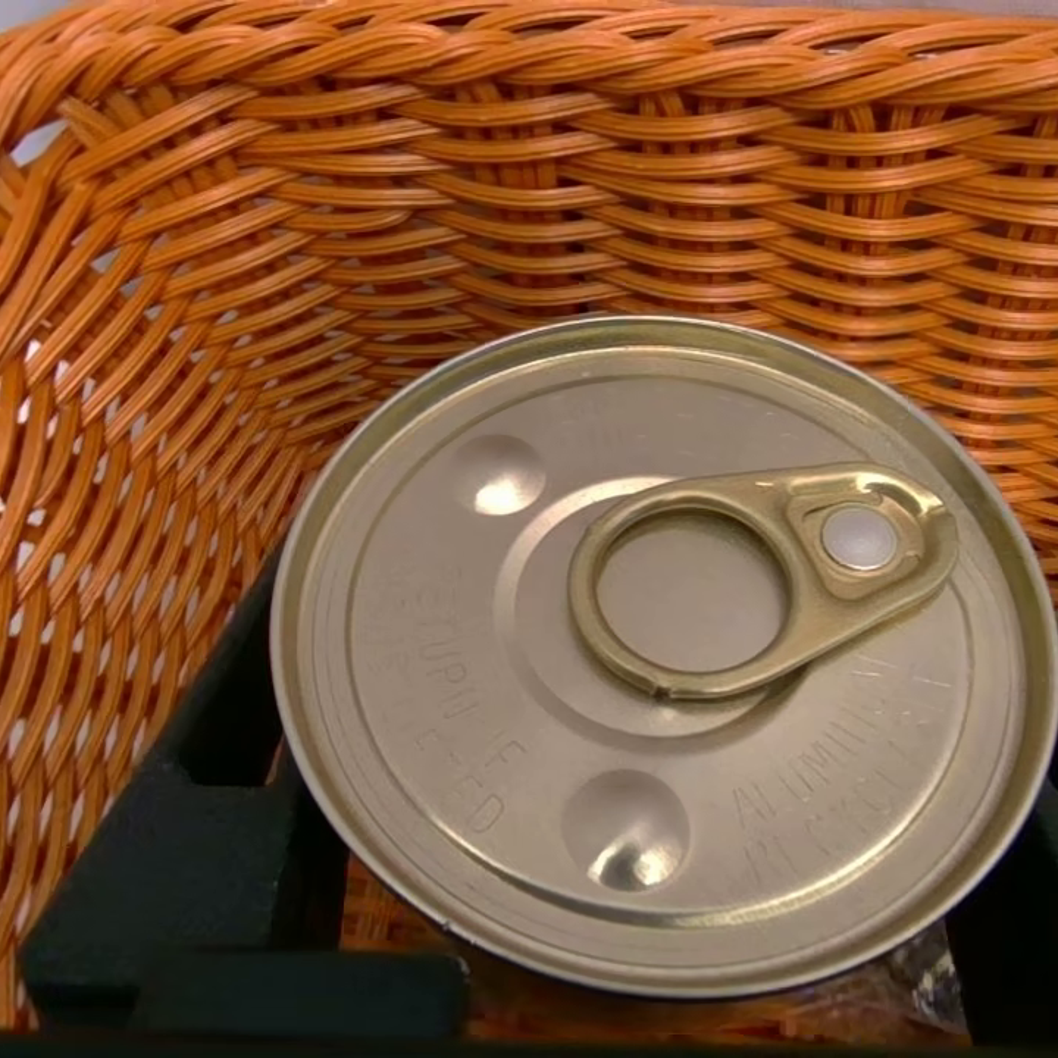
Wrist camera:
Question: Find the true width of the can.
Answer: about 0.066 m

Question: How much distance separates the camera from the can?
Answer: about 0.078 m

